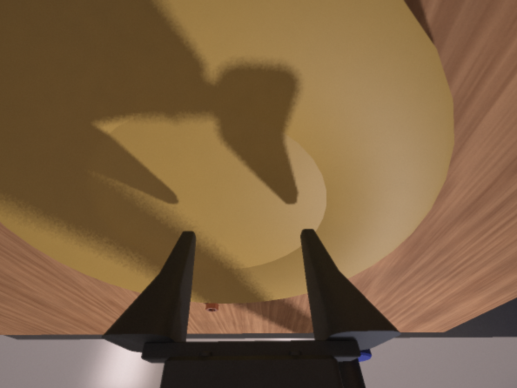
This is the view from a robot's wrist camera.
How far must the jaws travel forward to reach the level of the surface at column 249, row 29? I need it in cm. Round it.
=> Looks like 1 cm.
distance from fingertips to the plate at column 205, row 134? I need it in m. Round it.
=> Around 0.06 m to the plate at column 205, row 134.
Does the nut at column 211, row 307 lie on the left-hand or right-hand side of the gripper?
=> I'm going with left.
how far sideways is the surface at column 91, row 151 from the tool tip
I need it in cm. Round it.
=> 8 cm left, approximately.
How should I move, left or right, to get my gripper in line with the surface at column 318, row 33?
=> Right, that's it.
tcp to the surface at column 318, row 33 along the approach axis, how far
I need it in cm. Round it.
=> It's 1 cm.
